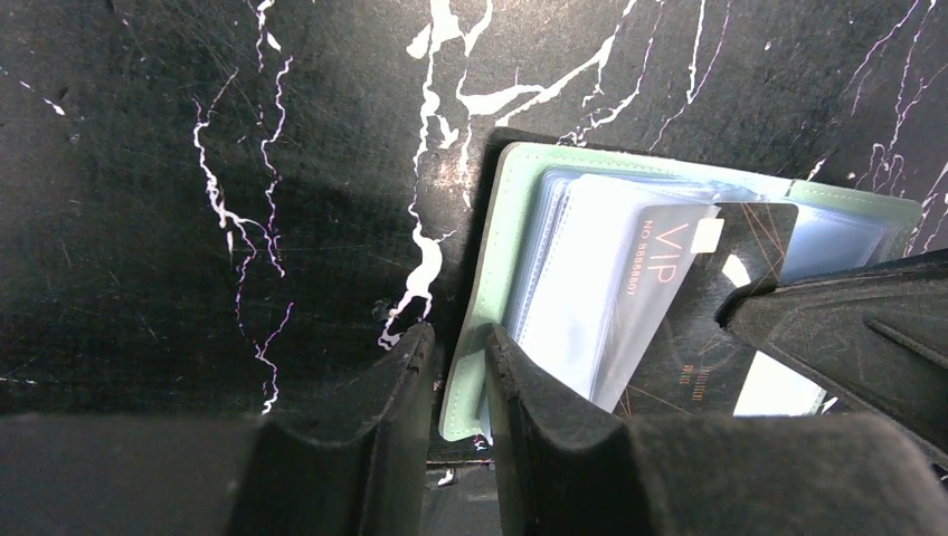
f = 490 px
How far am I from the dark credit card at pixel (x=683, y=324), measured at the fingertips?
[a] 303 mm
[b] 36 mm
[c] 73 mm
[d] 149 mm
[c] 73 mm
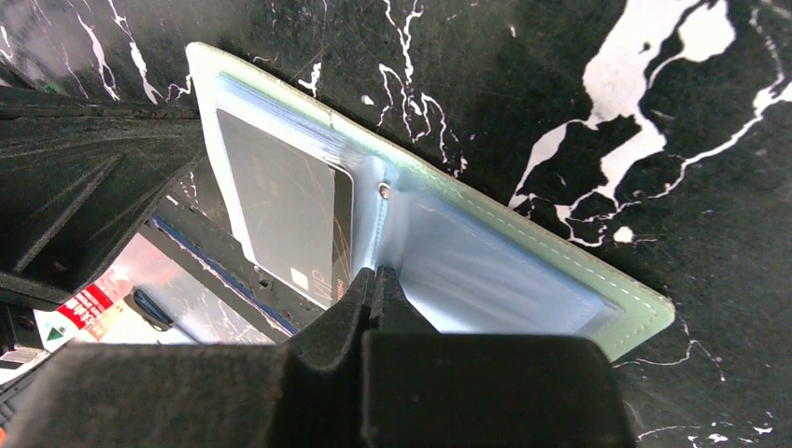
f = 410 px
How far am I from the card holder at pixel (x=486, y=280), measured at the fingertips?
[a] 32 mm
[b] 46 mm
[b] 46 mm
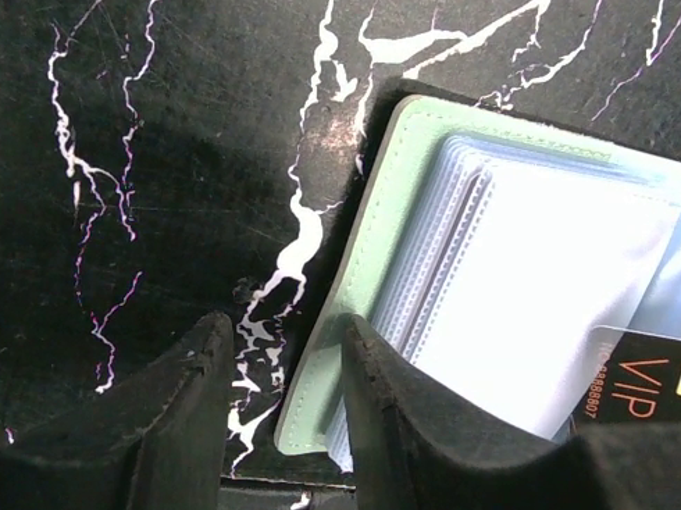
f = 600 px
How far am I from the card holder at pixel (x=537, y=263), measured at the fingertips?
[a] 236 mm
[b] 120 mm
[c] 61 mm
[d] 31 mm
[c] 61 mm
